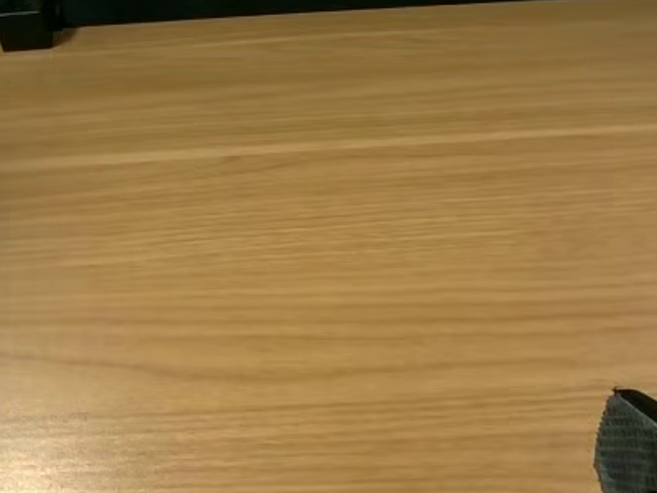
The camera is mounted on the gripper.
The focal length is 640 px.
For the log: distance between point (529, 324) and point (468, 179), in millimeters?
113 millimeters
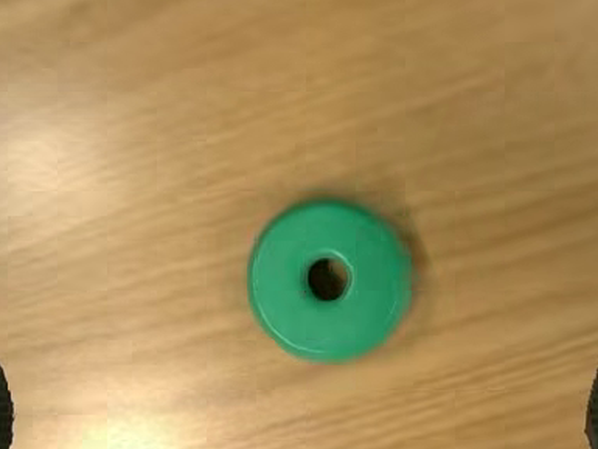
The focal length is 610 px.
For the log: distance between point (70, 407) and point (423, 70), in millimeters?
191 millimeters
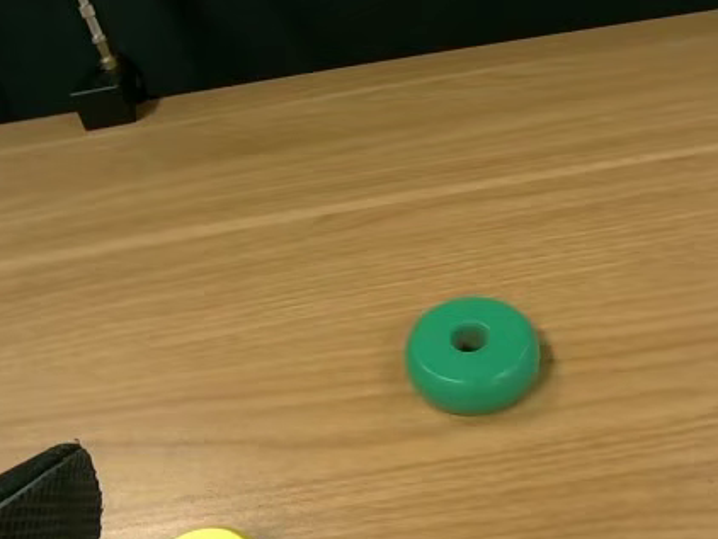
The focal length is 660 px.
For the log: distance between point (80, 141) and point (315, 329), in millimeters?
341 millimeters
